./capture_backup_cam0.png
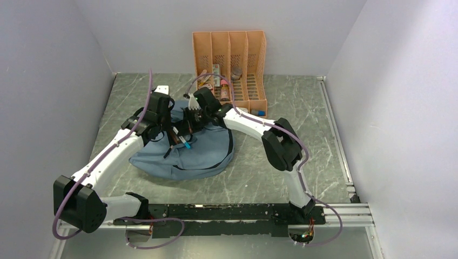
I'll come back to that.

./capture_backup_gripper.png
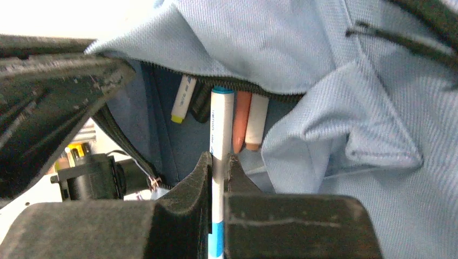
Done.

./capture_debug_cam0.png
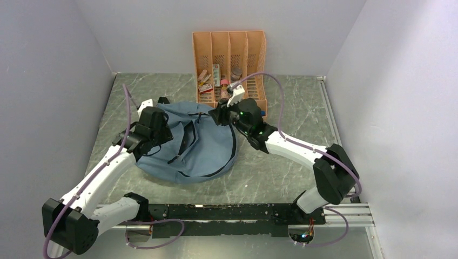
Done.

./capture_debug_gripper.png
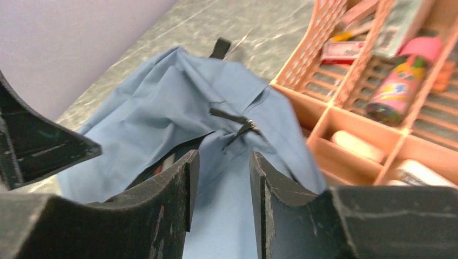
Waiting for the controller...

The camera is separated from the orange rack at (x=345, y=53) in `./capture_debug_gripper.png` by 38.5 centimetres.
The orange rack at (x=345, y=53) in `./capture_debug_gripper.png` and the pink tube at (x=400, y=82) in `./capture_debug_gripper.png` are 10.9 centimetres apart.
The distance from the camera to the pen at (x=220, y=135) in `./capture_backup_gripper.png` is 13.4 centimetres.
